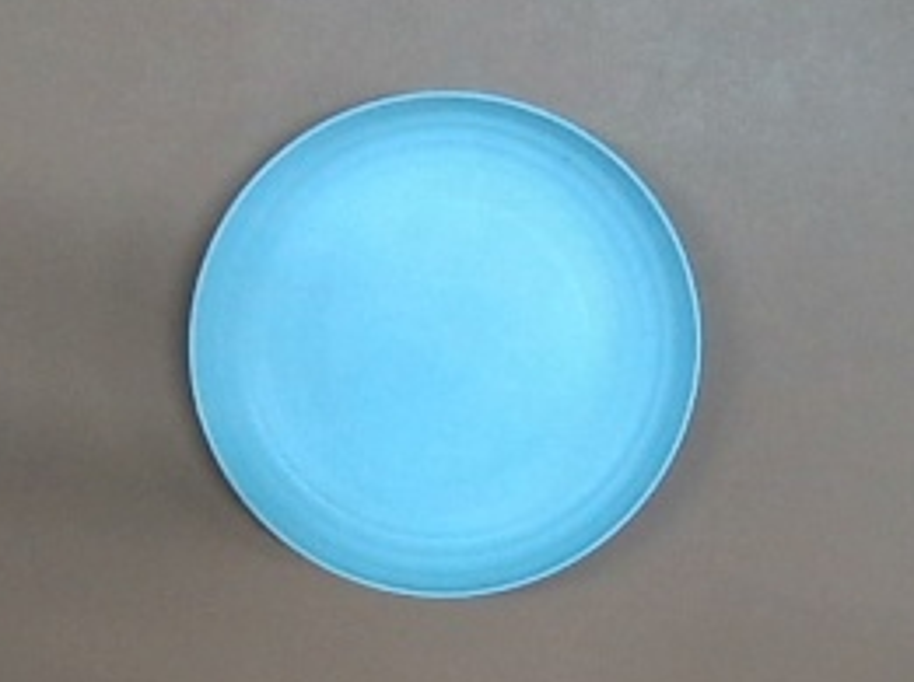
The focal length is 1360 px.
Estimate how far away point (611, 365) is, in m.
0.553
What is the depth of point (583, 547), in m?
0.562
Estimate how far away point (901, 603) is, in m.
0.586
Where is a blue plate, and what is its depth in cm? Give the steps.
Position in the image: (442, 313)
Edge pixels: (190, 346), (698, 346)
Size in pixels = 698 − 190 = 508 px
Physical size ≈ 20.2 cm
Depth = focal length × physical size / size in pixels = 1360 × 20.2 / 508 = 54.1 cm
